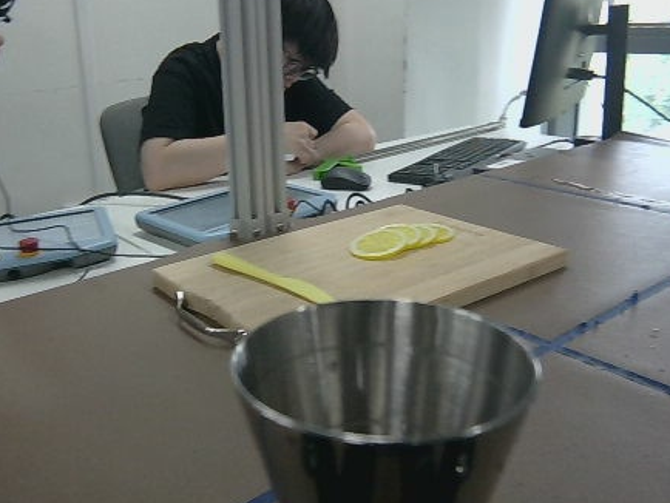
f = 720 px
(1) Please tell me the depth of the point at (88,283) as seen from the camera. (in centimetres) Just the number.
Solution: 71
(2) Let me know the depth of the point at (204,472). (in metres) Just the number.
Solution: 0.42
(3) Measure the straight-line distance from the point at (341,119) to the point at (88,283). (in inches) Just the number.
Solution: 44
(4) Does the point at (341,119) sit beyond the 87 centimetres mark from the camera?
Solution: Yes
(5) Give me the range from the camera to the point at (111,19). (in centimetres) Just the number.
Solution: 257
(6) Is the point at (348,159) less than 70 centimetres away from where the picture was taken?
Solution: No
